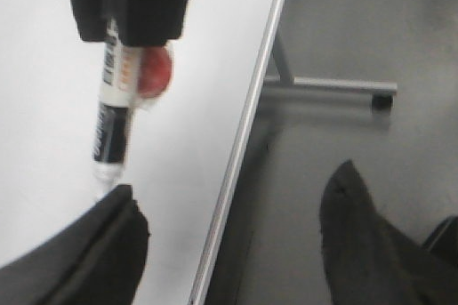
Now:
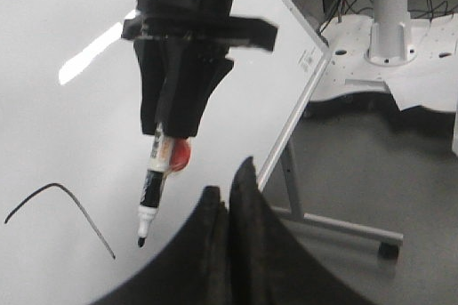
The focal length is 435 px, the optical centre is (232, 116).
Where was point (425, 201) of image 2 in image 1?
[416, 42]
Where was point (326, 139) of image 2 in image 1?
out of view
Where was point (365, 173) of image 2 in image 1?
[351, 21]
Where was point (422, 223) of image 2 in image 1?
[414, 66]
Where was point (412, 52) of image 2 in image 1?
out of view
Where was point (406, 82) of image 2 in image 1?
out of view
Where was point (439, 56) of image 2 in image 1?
out of view
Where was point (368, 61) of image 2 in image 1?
out of view
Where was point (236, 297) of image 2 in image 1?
on the gripper
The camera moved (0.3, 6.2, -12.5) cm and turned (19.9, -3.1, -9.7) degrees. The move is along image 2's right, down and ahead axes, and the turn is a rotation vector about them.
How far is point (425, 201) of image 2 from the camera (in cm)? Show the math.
Same point in image 1: (416, 42)
Lens distortion: small
Corrected for the turn = (416, 42) rotated by (-19.9, 3.1, 9.7) degrees = (445, 230)
Disparity in y = 230 - 201 = 29 px
Pixels from centre = 230 - 116 = 114 px
Depth = (focal length * move down - pixels from centre * move ahead) / disparity = (435 * 6.2 - 114 * (-12.5)) / 29 = (2697 - (-1425)) / 29 = 4122 / 29 = 142.1 cm
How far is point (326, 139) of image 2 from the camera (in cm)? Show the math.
Same point in image 1: out of view, so can't triangulate
Depth by eye: about 175.1 cm
